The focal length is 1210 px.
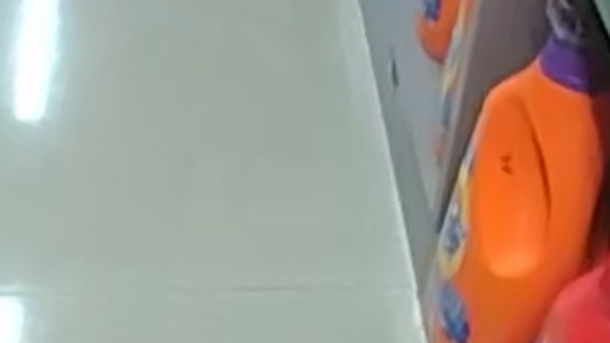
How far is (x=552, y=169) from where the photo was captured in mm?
830

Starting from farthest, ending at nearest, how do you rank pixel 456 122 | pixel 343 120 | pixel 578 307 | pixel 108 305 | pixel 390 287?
pixel 108 305 > pixel 343 120 > pixel 390 287 > pixel 456 122 > pixel 578 307

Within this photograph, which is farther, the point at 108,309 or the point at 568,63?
the point at 108,309

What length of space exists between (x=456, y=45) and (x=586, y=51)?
302 mm

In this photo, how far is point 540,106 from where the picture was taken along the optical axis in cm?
82.1

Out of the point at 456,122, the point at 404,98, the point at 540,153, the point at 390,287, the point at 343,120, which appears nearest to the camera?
the point at 540,153

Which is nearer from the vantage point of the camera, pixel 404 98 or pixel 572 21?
pixel 572 21

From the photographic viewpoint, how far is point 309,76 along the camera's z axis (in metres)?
2.101

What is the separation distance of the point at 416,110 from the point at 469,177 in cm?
41.9

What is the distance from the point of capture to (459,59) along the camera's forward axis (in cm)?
106.9

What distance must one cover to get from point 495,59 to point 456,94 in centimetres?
7.2

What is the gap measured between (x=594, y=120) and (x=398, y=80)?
55.9 cm

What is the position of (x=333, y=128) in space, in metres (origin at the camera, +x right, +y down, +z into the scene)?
(0.050, -0.075, 2.121)

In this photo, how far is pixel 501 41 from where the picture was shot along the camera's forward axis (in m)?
0.994

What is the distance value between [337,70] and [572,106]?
3.980ft

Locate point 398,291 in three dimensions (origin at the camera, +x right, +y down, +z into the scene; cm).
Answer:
(9.1, 11.7, 119.5)

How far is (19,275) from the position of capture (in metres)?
2.531

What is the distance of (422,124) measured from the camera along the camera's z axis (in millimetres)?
1318

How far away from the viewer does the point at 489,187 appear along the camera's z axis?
88.1 centimetres

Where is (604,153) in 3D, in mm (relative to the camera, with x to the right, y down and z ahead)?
(194, -12, 789)

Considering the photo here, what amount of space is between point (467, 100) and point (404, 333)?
275 mm

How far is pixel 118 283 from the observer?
248.5 centimetres

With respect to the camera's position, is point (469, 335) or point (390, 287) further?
point (390, 287)
